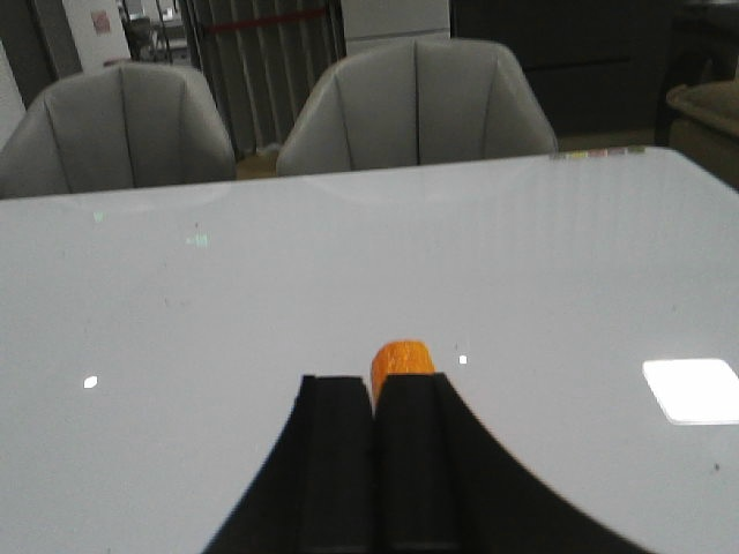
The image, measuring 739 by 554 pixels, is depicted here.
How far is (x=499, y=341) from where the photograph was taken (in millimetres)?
453

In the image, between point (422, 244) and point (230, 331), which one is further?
point (422, 244)

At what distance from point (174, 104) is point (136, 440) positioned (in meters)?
0.920

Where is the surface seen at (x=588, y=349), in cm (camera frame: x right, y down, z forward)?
(16.8, 6.5, 43.2)

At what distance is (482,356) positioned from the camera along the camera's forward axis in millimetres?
438

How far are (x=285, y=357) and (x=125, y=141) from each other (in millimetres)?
937

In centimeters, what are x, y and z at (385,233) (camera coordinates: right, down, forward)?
(2.3, -3.5, 67.0)

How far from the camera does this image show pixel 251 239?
2.285 feet

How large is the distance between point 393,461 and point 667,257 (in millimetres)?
541

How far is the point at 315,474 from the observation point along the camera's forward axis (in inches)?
3.38

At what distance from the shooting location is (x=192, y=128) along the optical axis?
113.2 centimetres

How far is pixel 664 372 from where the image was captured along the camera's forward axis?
40.0 centimetres

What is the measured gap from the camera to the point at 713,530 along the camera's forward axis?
0.945ft

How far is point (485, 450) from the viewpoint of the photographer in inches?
3.42

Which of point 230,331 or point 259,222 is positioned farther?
point 259,222

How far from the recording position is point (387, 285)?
55.5 centimetres

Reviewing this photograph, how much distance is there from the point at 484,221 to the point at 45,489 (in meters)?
0.504

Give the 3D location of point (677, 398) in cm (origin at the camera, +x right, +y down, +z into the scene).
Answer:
(20.4, 8.8, 37.5)

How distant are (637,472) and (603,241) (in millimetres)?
316

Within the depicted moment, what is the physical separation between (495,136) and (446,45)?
0.635 feet

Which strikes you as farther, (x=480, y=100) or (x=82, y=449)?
(x=480, y=100)

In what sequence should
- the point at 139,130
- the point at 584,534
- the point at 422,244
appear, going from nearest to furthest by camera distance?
the point at 584,534 → the point at 422,244 → the point at 139,130

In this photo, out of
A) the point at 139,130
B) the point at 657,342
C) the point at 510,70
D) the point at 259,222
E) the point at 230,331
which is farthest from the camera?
the point at 139,130
